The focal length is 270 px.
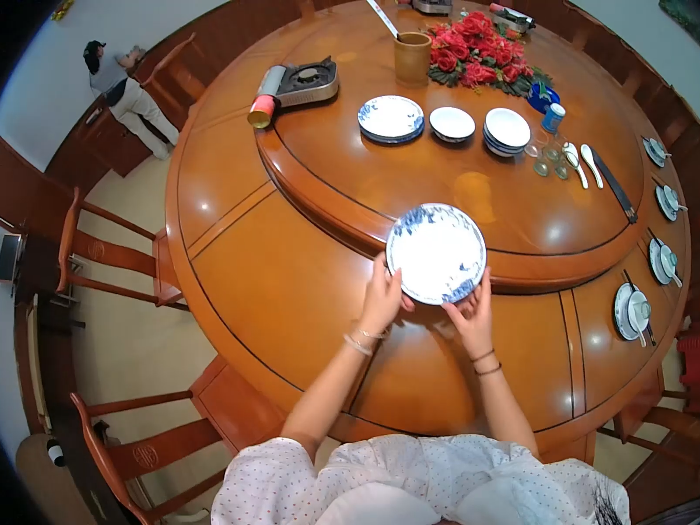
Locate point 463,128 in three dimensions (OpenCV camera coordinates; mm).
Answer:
(260, -322, 538)

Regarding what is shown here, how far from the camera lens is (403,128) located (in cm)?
57.7

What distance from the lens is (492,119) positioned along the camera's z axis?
0.49 metres

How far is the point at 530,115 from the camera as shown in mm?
582

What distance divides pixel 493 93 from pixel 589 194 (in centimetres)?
42.4

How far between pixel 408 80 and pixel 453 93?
14.2cm

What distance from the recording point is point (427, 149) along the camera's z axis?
1.918 feet

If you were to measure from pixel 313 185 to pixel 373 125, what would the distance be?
0.21m

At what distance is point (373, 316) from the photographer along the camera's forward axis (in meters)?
0.38

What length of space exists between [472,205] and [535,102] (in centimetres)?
48.3

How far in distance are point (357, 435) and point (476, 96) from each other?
95.6cm

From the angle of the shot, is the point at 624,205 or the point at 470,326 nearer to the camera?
the point at 470,326

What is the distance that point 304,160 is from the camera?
2.119 feet

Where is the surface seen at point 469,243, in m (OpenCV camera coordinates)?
(0.194, -0.033, 0.408)

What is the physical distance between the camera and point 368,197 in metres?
0.56

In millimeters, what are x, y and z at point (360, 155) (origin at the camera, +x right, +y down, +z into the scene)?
(21, -257, 610)

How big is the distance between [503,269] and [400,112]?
0.45 metres

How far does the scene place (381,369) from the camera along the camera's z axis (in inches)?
20.39

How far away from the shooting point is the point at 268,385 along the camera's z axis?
1.835 ft
